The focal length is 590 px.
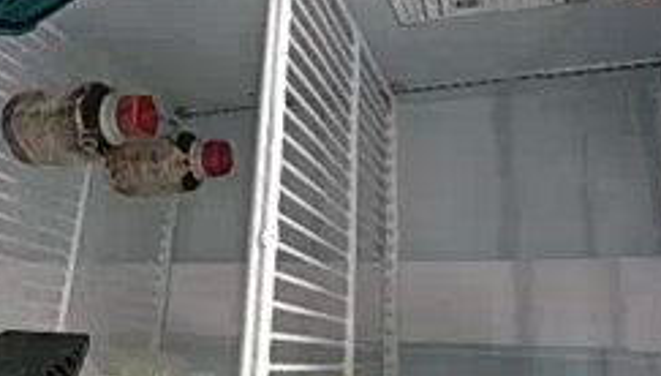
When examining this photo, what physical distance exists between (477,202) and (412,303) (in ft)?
0.42

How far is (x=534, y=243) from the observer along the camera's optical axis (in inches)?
24.42

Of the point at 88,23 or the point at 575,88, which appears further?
the point at 575,88

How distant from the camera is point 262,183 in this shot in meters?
0.33

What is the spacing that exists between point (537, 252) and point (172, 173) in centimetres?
37.9

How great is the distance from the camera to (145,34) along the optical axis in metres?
0.57

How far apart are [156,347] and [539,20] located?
539mm

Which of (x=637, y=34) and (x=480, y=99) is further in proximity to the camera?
(x=480, y=99)

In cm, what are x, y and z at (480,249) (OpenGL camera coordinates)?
(15.6, -6.4, -63.4)

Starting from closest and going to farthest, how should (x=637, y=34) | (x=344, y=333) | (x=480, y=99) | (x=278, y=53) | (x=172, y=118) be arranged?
(x=278, y=53) < (x=344, y=333) < (x=637, y=34) < (x=480, y=99) < (x=172, y=118)

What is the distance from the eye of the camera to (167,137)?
23.43 inches

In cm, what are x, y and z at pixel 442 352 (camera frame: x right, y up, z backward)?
(11.1, -16.4, -60.6)

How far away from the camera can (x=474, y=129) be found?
66.5 cm

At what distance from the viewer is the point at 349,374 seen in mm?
453

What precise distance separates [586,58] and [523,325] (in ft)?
0.89

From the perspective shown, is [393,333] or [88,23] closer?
[88,23]

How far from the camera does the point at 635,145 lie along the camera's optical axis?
61.5cm

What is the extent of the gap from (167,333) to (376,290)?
25.9 cm

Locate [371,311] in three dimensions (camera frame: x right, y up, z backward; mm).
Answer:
(40, -125, -611)

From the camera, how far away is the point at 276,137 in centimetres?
33.8

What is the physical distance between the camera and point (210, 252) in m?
0.72

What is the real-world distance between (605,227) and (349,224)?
284mm

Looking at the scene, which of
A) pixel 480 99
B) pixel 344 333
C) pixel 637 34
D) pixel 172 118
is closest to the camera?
pixel 344 333
